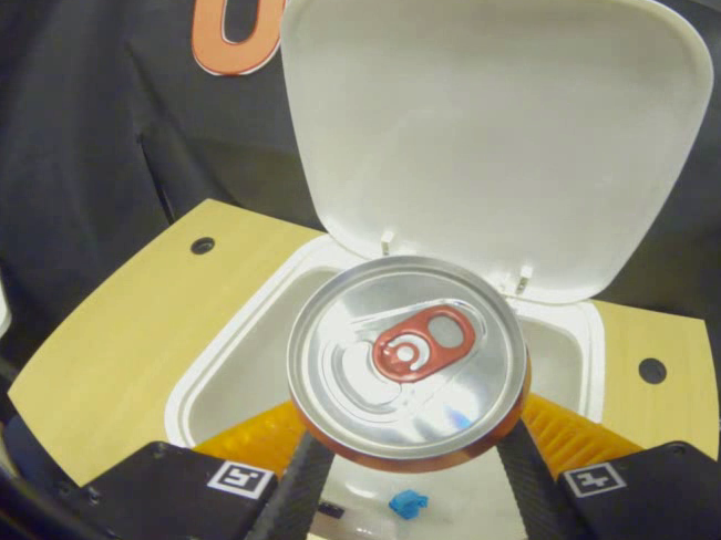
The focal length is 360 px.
**Question:** What is the distance between the camera and the surface at x=464, y=27?
[A] 10.1 centimeters
[B] 5.7 centimeters
[C] 17.9 centimeters
[D] 3.2 centimeters
**Answer:** [A] 10.1 centimeters

**Question:** Please verify whether the lens is less than 20 centimeters from the surface at x=622, y=52.
[A] No
[B] Yes
**Answer:** [B] Yes

**Question:** What's the distance from my viewpoint to the surface at x=186, y=377?
[A] 16.3 centimeters
[B] 33.4 centimeters
[C] 139.8 centimeters
[D] 68.4 centimeters
**Answer:** [A] 16.3 centimeters

**Question:** How do the surface at x=611, y=217 and the surface at x=170, y=253 compare, which is closer to the camera?
[A] the surface at x=611, y=217
[B] the surface at x=170, y=253
**Answer:** [A] the surface at x=611, y=217

**Question:** Could you estimate how far the surface at x=422, y=111 is from the camera?
[A] 14.1 centimeters
[B] 10.0 centimeters
**Answer:** [A] 14.1 centimeters

**Question:** camera to the surface at x=588, y=197 distance pls
[A] 13.3 centimeters
[B] 55.2 centimeters
[C] 6.5 centimeters
[D] 27.1 centimeters
**Answer:** [A] 13.3 centimeters

